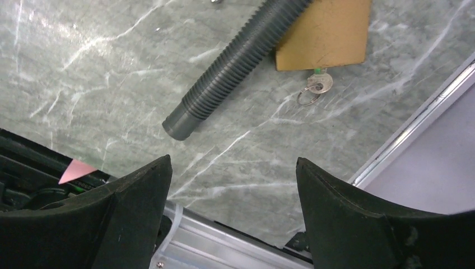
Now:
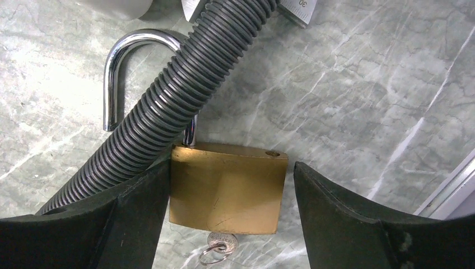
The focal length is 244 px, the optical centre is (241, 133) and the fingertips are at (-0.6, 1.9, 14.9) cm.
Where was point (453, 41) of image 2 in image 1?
out of view
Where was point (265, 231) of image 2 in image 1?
[357, 60]
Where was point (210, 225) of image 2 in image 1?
[313, 62]
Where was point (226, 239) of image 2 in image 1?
[322, 79]
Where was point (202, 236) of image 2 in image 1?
[295, 83]
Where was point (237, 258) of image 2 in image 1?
[321, 103]
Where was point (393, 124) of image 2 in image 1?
out of view
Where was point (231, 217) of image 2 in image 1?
[329, 51]
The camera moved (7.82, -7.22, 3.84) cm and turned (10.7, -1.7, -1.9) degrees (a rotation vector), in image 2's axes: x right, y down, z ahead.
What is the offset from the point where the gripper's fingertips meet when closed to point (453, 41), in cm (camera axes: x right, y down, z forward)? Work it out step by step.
In image 1: out of view, so can't triangulate
Depth: about 13.2 cm
Right of the camera: about 11.6 cm
Down from the camera: about -5.1 cm
Offset = (right, down, depth) - fingertips = (11.6, -5.1, 13.2) - (-0.6, 1.9, 14.9) = (12.2, -7.0, -1.7) cm
Between the fingers? no
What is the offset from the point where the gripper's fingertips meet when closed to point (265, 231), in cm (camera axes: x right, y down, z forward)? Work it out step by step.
In image 1: (357, 60)
Lens distortion: small
With the camera's turn undone = (357, 60) rotated by (-10.7, 1.7, 1.9) degrees = (363, 111)
Disparity in y = 111 - 231 = -120 px
Pixels from centre = 111 - 133 = -22 px
Depth = (focal length * move down - pixels from centre * move ahead) / disparity = (244 * (-7.22) - (-22) * 3.84) / (-120) = (-1761.68 - (-84.48)) / (-120) = -1677.2 / (-120) = 14.0 cm
Right of the camera = (x - centre x) * depth / focal length = (265 - 241) * 14.0 / 244 = 1.4 cm
Down from the camera = (y - centre y) * depth / focal length = (231 - 133) * 14.0 / 244 = 5.6 cm
Offset = (right, down, depth) - fingertips = (1.4, 5.6, 14.0) - (-0.6, 1.9, 14.9) = (2.0, 3.7, -0.9) cm
Between the fingers? maybe
